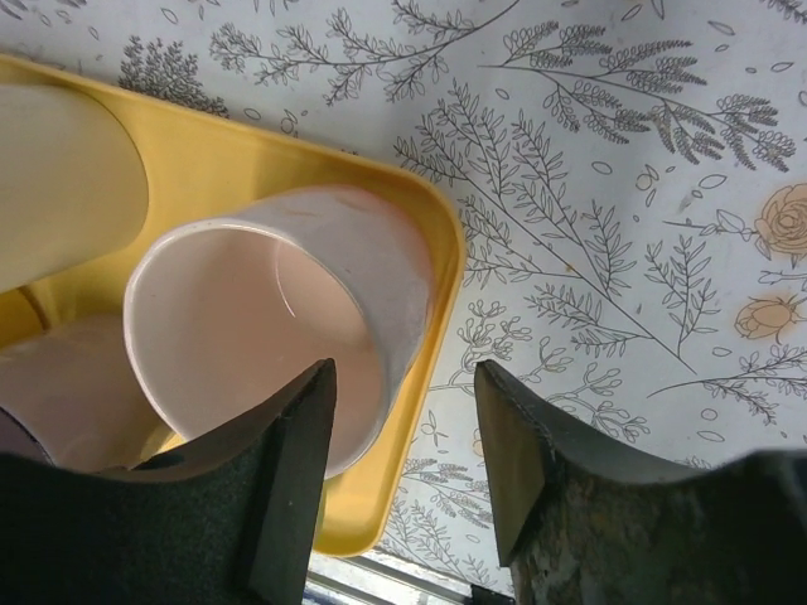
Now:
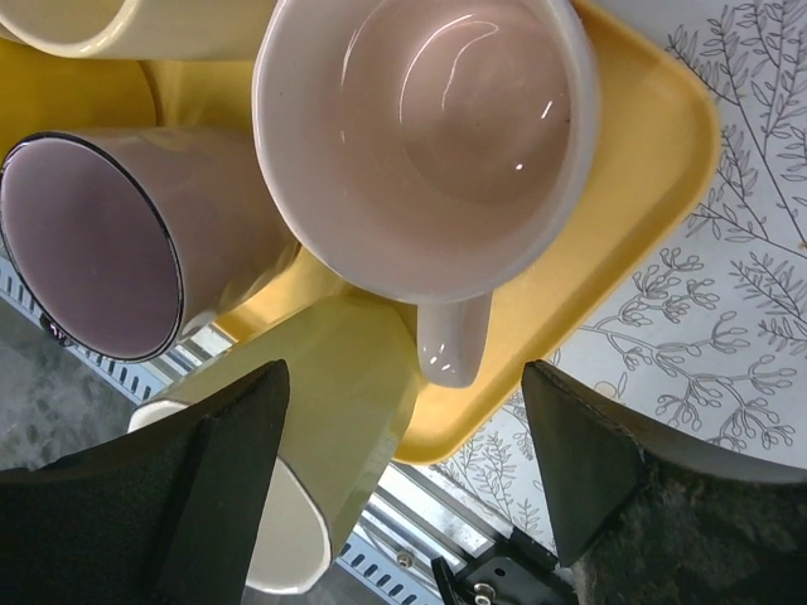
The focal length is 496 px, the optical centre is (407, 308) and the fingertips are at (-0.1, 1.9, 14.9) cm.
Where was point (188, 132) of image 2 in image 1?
[63, 333]
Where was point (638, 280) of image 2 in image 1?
[463, 335]
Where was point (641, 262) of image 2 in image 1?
[449, 319]
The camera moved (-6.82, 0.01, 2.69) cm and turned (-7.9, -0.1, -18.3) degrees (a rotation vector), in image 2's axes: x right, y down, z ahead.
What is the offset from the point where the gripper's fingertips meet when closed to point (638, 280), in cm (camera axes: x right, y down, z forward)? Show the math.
Same point in image 1: (463, 335)
Lens distortion: small
Corrected for the turn = (463, 335) rotated by (7.9, 0.1, 18.3) degrees = (463, 284)
Shift in x = 463 − 638 = -175 px
Pixels from centre = 463 − 407 = 56 px
Depth = (focal length × move right − pixels from centre × move ahead) ÷ shift = (496 × (-6.82) − 56 × 2.69) ÷ (-175) = (-3382.72 − 150.64) ÷ (-175) = -3533.36 ÷ (-175) = 20.2 cm
Right of the camera = (x − centre x) × depth ÷ focal length = (638 − 407) × 20.2 ÷ 496 = 9.4 cm
Down from the camera = (y − centre y) × depth ÷ focal length = (280 − 308) × 20.2 ÷ 496 = -1.1 cm
From the fingertips = (right, down, depth) − fingertips = (9.4, -1.1, 20.2) − (-0.1, 1.9, 14.9) = (9.5, -3.0, 5.3) cm
If I closed now, would that point be between the fingertips? no
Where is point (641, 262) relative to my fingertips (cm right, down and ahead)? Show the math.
Same point in image 1: (449, 319)
Lens distortion: small
Corrected for the turn = (449, 319) rotated by (7.9, 0.1, 18.3) degrees = (455, 264)
Shift in x = 455 − 641 = -186 px
Pixels from centre = 455 − 407 = 48 px
Depth = (focal length × move right − pixels from centre × move ahead) ÷ shift = (496 × (-6.82) − 48 × 2.69) ÷ (-186) = (-3382.72 − 129.12) ÷ (-186) = -3511.84 ÷ (-186) = 18.9 cm
Right of the camera = (x − centre x) × depth ÷ focal length = (641 − 407) × 18.9 ÷ 496 = 8.9 cm
Down from the camera = (y − centre y) × depth ÷ focal length = (262 − 308) × 18.9 ÷ 496 = -1.8 cm
From the fingertips = (right, down, depth) − fingertips = (8.9, -1.8, 18.9) − (-0.1, 1.9, 14.9) = (9.0, -3.7, 4.0) cm
If I closed now, would that point be between the fingertips? no
